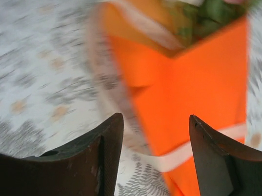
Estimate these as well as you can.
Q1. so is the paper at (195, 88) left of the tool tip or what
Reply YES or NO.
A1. NO

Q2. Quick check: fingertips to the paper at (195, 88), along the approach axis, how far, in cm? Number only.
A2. 11

